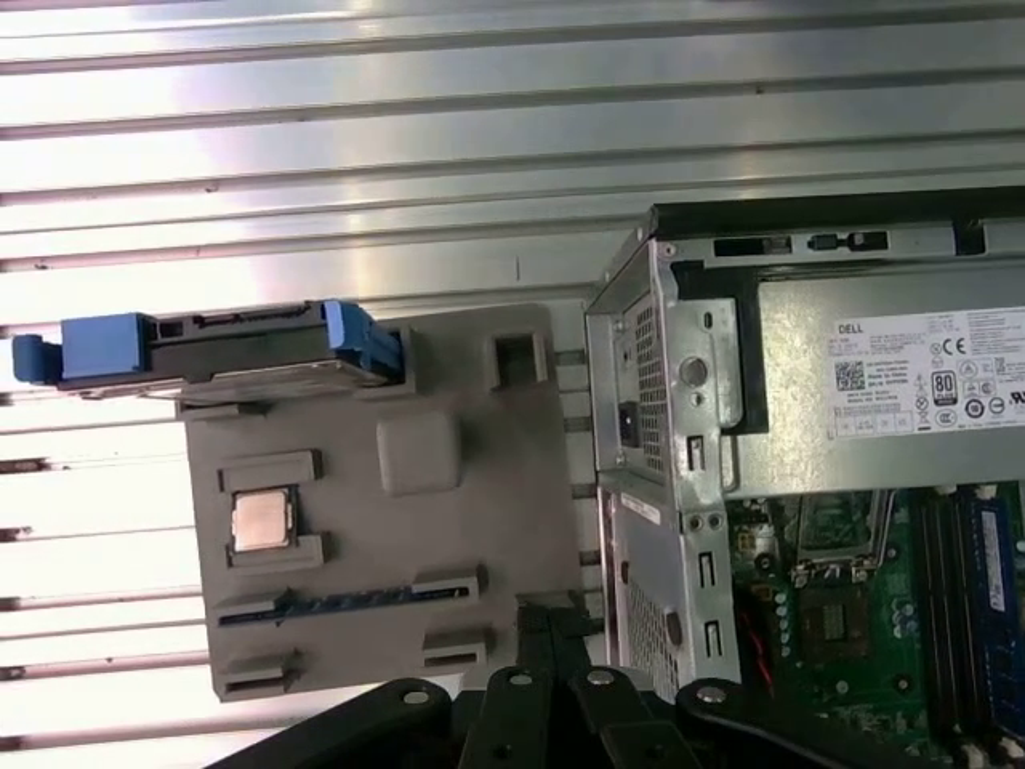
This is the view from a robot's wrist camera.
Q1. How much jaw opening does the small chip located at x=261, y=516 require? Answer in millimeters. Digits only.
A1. 34

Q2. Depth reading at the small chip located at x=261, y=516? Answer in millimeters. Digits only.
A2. 356

